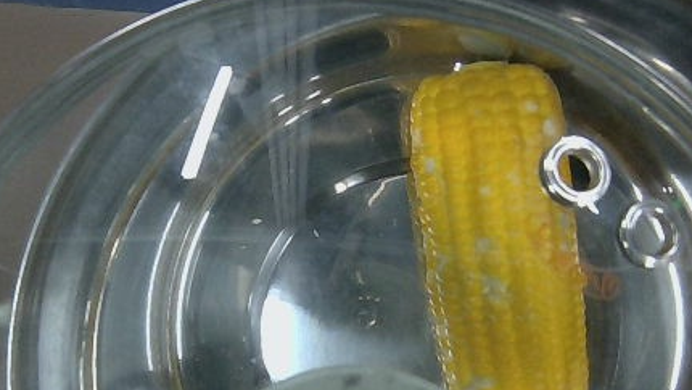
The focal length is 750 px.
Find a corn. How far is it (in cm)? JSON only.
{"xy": [499, 244], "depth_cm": 23.0}
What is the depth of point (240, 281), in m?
0.288
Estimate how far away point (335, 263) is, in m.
0.293
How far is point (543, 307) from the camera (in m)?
0.231
